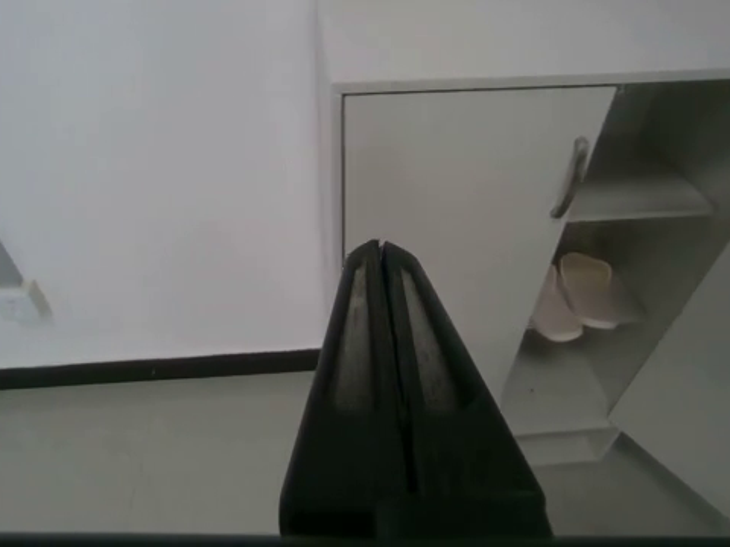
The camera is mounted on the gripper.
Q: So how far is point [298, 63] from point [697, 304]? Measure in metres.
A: Looks like 0.623 meters.
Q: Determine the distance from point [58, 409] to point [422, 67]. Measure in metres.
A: About 1.015 meters, straight-line.
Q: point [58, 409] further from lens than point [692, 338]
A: Yes
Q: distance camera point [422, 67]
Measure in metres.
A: 0.425 meters, roughly.
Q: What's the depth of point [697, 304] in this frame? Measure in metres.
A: It's roughly 0.684 meters from the lens.
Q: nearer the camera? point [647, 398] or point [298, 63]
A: It's point [298, 63].
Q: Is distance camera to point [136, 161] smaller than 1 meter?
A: Yes
